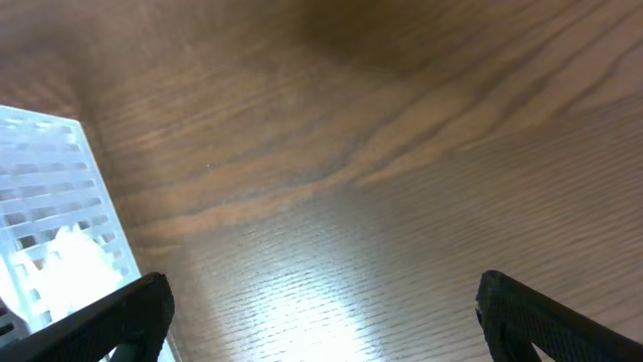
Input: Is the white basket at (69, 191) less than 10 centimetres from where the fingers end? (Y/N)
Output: N.
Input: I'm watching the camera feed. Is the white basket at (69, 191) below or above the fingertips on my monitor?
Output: Above.
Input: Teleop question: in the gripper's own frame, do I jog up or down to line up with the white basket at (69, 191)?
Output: Down.
